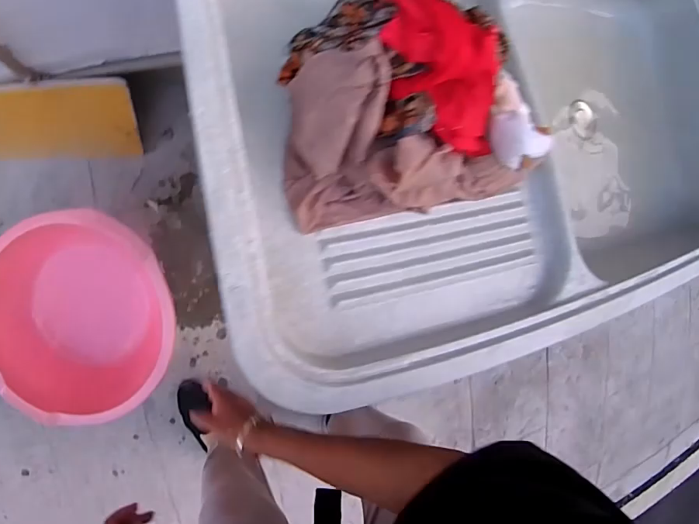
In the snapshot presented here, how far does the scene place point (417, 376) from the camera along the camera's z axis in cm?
41.7

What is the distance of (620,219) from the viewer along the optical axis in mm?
796

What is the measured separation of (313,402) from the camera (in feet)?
1.281

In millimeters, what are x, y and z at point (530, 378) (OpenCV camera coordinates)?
(604, 381, 1458)

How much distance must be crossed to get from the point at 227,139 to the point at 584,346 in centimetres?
152.5

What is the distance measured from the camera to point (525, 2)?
2.052 feet

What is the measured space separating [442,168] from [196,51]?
225 millimetres

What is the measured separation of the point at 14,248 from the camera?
0.602 m

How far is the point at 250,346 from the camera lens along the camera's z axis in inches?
14.90

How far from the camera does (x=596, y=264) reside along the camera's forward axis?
31.12 inches

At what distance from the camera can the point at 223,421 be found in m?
0.576

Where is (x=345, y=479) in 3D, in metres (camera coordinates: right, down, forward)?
(0.004, 0.228, 0.464)

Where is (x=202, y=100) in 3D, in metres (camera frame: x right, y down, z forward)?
(-0.115, -0.129, 0.352)

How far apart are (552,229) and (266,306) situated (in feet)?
1.084

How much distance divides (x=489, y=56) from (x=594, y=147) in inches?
18.26

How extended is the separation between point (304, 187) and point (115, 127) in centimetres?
69.3

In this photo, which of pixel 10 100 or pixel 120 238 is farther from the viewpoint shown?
pixel 10 100

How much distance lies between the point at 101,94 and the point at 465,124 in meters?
0.746

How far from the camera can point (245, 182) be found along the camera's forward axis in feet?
1.233
